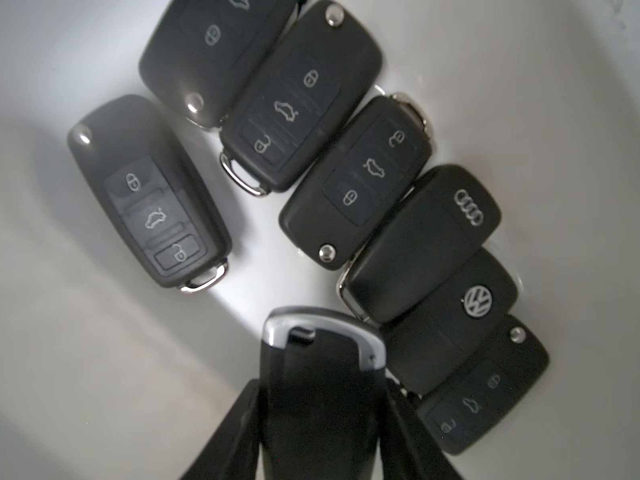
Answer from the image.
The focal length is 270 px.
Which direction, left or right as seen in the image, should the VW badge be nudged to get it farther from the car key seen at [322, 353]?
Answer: Right
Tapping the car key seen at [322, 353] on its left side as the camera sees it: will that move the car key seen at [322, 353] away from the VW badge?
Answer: No
